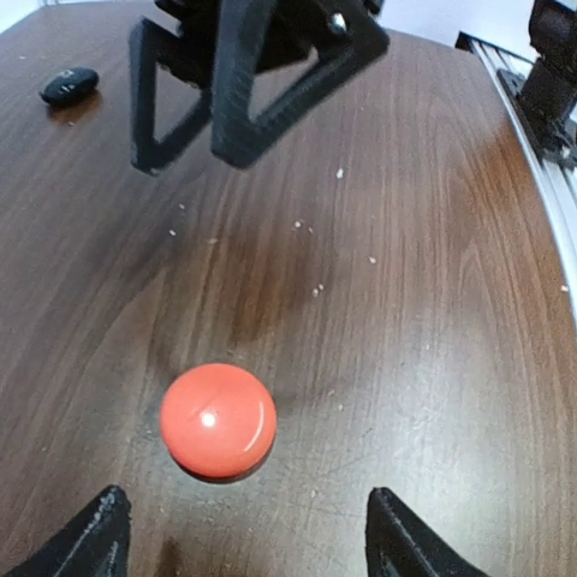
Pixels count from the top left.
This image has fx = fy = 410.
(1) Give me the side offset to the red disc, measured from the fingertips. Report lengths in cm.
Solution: 1.2 cm to the left.
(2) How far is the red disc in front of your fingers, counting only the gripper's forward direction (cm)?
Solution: About 6.3 cm.
